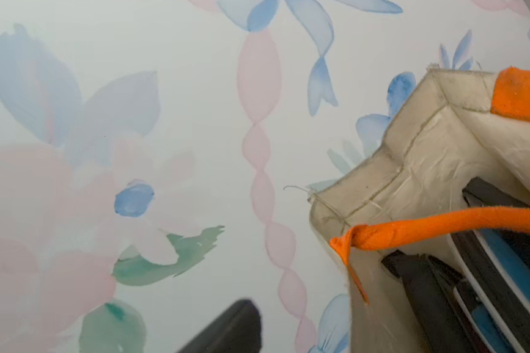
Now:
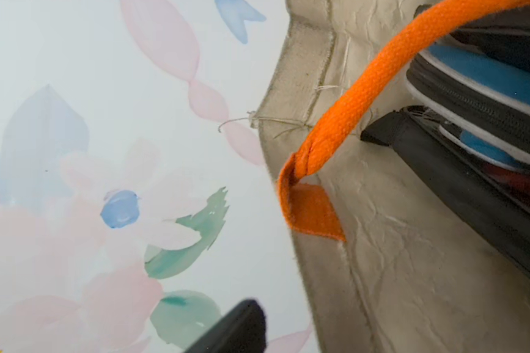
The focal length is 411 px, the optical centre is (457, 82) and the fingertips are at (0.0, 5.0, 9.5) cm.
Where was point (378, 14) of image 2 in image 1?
[439, 167]
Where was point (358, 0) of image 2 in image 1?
[431, 150]
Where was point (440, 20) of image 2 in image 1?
[505, 217]
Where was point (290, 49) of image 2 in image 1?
[366, 165]
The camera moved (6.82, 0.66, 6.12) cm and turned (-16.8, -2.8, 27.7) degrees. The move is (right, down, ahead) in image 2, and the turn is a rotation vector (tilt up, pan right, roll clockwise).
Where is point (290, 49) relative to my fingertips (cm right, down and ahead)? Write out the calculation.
In image 1: (366, 165)
Lens distortion: small
Without the rotation = (366, 165) rotated by (16.8, 2.8, -27.7) degrees = (408, 75)
Parallax in x = 408 − 290 = 118 px
Pixels from centre = 408 − 457 = -49 px
Depth = (focal length × move right − pixels from centre × move ahead) / parallax = (411 × 6.82 − (-49) × 6.12) / 118 = (2803.02 − (-299.88)) / 118 = 3102.9 / 118 = 26.3 cm
Right of the camera = (x − centre x) × depth / focal length = (290 − 457) × 26.3 / 411 = -10.7 cm
Down from the camera = (y − centre y) × depth / focal length = (49 − 82) × 26.3 / 411 = -2.1 cm
Offset = (right, down, depth) − fingertips = (-10.7, -2.1, 26.3) − (0.0, 5.0, 9.5) = (-10.7, -7.1, 16.8) cm
If I closed now, would that point be between the fingertips? no
